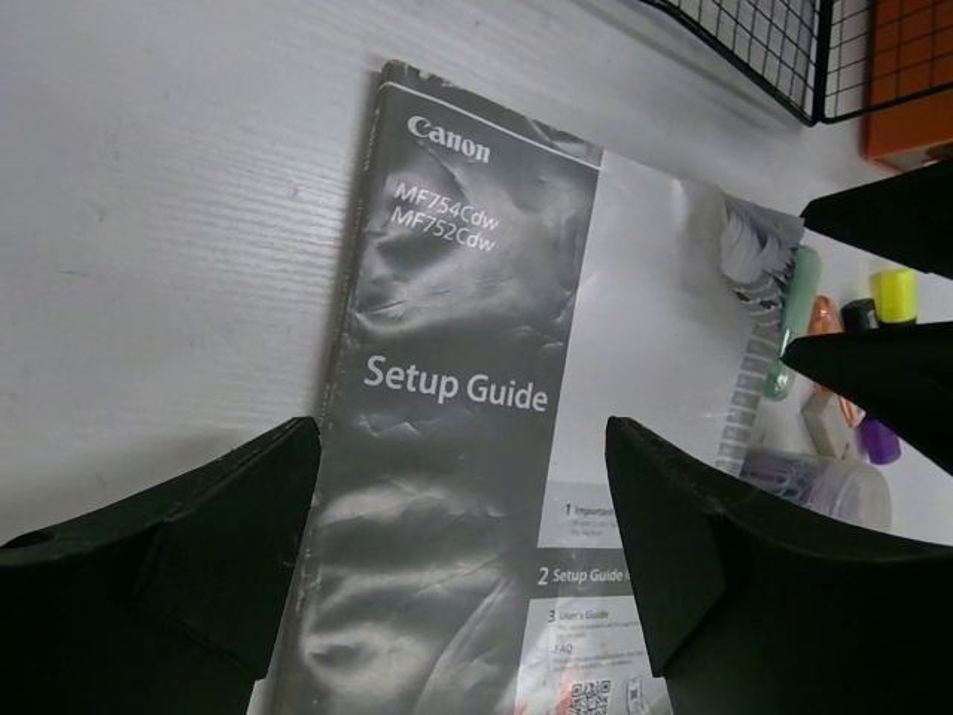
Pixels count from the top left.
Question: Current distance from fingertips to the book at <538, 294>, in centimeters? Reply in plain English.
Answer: The straight-line distance between the gripper tips and the book at <538, 294> is 8.1 cm.

